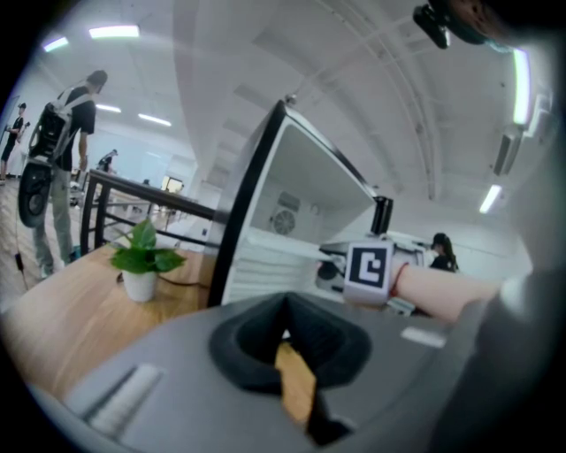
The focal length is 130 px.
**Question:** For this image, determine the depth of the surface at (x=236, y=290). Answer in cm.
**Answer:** ~38.0 cm

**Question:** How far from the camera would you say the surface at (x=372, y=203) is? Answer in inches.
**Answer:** ~14.5 in

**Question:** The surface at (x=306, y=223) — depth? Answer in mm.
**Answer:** ~489 mm

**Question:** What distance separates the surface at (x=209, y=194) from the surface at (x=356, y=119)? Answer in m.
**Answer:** ~4.321 m

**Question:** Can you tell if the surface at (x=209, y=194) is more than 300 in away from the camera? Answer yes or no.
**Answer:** No

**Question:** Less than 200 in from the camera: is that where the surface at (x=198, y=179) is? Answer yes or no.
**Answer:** Yes

